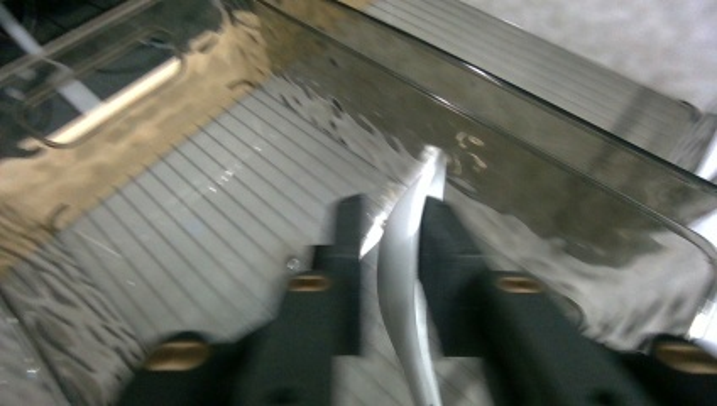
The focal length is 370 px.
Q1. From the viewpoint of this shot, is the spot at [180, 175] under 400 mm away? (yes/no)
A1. yes

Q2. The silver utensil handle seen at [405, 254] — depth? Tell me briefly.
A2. Its depth is about 95 mm.

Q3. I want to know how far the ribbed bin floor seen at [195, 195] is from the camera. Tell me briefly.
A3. Somewhere near 213 mm.

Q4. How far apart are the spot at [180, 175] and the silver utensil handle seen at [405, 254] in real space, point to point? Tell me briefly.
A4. Best guess: 176 mm.

